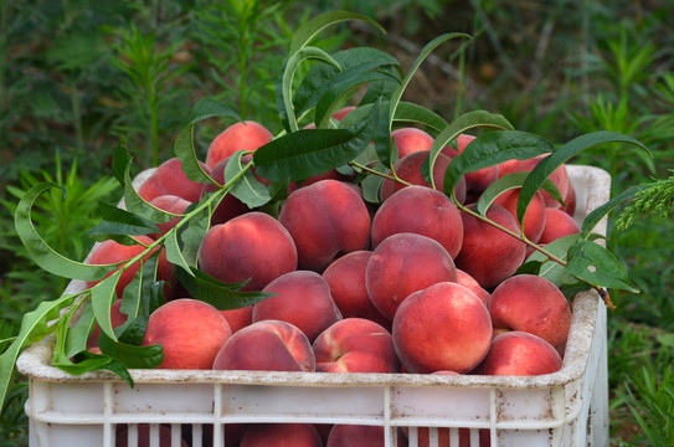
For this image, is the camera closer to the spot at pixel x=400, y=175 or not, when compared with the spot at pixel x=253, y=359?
No
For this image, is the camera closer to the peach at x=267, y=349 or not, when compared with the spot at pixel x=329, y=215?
Yes
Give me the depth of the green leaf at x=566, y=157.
1043 millimeters
